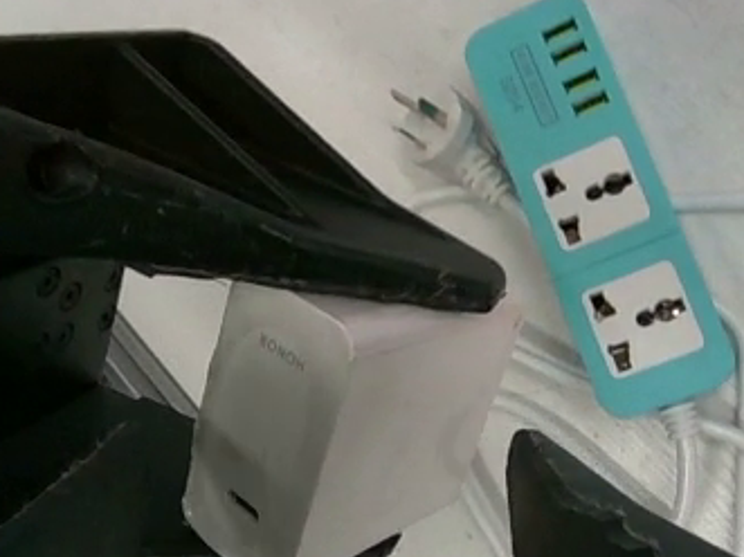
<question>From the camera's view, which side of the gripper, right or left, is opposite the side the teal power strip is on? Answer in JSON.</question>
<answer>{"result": "left"}</answer>
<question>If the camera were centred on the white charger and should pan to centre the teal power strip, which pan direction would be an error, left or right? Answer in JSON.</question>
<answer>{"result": "left"}</answer>
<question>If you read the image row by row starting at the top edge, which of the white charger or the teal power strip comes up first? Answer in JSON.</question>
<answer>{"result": "the teal power strip"}</answer>
